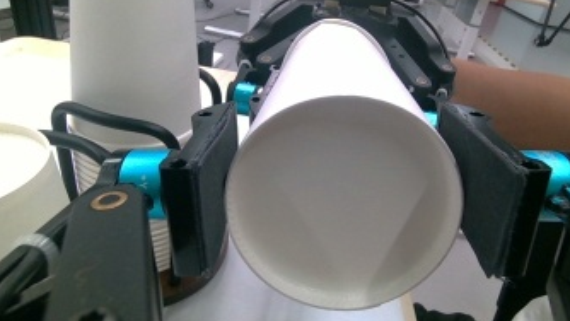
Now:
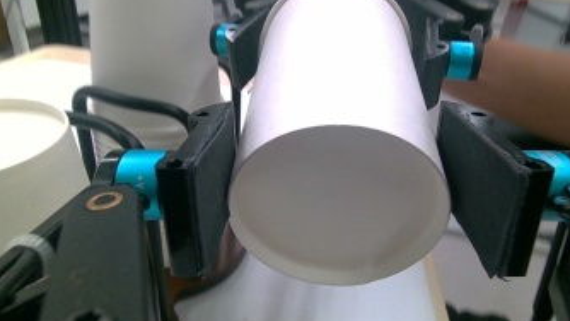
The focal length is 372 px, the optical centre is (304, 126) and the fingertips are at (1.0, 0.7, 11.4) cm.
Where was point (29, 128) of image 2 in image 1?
[14, 153]
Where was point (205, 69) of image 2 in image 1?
[187, 86]
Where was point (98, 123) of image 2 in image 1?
[77, 143]
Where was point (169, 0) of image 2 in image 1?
[152, 21]
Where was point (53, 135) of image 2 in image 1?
[38, 162]
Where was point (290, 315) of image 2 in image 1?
out of view
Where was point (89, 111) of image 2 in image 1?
[69, 128]
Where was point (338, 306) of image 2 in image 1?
[325, 320]
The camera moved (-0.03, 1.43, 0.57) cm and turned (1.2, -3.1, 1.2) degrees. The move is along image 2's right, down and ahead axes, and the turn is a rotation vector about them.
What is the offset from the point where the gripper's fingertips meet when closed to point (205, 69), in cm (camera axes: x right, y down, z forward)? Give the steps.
Same point in image 1: (187, 86)
Lens distortion: small
With the camera's turn undone = (187, 86) rotated by (-1.2, 3.1, -1.2) degrees = (208, 97)
Disparity in y = 97 − 69 = 28 px
Pixels from centre = 97 − 126 = -29 px
Depth = (focal length × move down − pixels from centre × move ahead) / disparity = (372 × 1.43 − (-29) × 0.57) / 28 = (531.96 − (-16.53)) / 28 = 548.49 / 28 = 19.6 cm
Right of the camera = (x − centre x) × depth / focal length = (205 − 304) × 19.6 / 372 = -5.2 cm
Down from the camera = (y − centre y) × depth / focal length = (69 − 126) × 19.6 / 372 = -3.0 cm
From the fingertips = (right, down, depth) − fingertips = (-5.2, -3.0, 19.6) − (1.0, 0.7, 11.4) = (-6.2, -3.7, 8.2) cm
Between the fingers? no
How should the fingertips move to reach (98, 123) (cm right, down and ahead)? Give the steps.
Same point in image 1: (77, 143)
Lens distortion: small
With the camera's turn undone = (77, 143) rotated by (-1.2, 3.1, -1.2) degrees = (104, 155)
Disparity in y = 155 − 123 = 32 px
Pixels from centre = 155 − 126 = 29 px
Depth = (focal length × move down − pixels from centre × move ahead) / disparity = (372 × 1.43 − 29 × 0.57) / 32 = (531.96 − 16.53) / 32 = 515.43 / 32 = 16.1 cm
Right of the camera = (x − centre x) × depth / focal length = (98 − 304) × 16.1 / 372 = -8.9 cm
Down from the camera = (y − centre y) × depth / focal length = (123 − 126) × 16.1 / 372 = -0.1 cm
From the fingertips = (right, down, depth) − fingertips = (-8.9, -0.1, 16.1) − (1.0, 0.7, 11.4) = (-9.9, -0.8, 4.7) cm
Between the fingers? no
